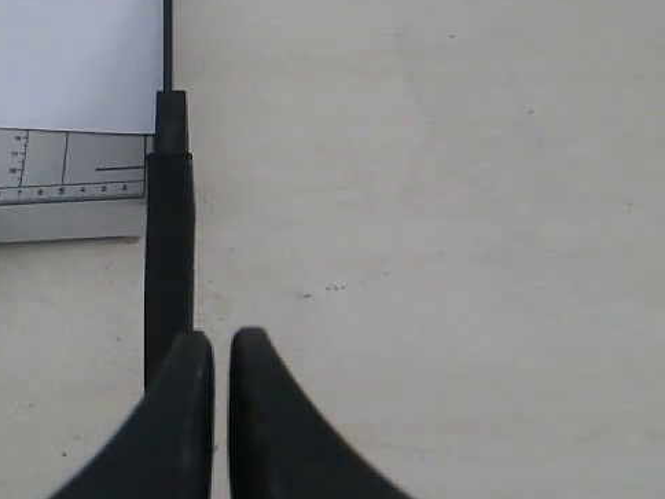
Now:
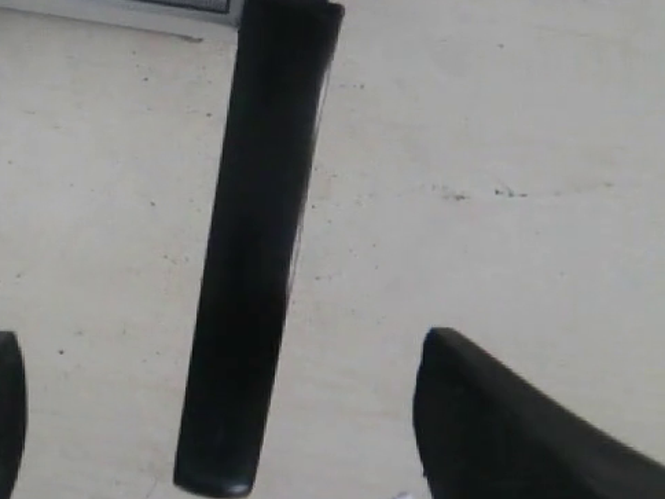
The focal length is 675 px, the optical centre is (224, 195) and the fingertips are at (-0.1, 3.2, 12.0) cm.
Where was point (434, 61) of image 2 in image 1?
[270, 228]
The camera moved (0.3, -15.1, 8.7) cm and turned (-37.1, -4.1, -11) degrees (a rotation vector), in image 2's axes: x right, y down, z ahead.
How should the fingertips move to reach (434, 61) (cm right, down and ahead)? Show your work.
In image 1: (270, 228)
Lens distortion: small
With the camera's turn undone = (270, 228) rotated by (37.1, 4.1, 11) degrees = (376, -247)
Shift in y = -247 − 61 = -308 px
Pixels from centre = -247 − 195 = -442 px
Depth = (focal length × move down − pixels from centre × move ahead) ÷ shift = (675 × (-15.1) − (-442) × 8.7) ÷ (-308) = (-10192.5 − (-3845.4)) ÷ (-308) = -6347.1 ÷ (-308) = 20.6 cm
Right of the camera = (x − centre x) × depth ÷ focal length = (434 − 224) × 20.6 ÷ 675 = 6.4 cm
Down from the camera = (y − centre y) × depth ÷ focal length = (61 − 195) × 20.6 ÷ 675 = -4.1 cm
From the fingertips = (right, down, depth) − fingertips = (6.4, -4.1, 20.6) − (-0.1, 3.2, 12.0) = (6.5, -7.3, 8.6) cm
If I closed now, would that point be between the fingertips? no
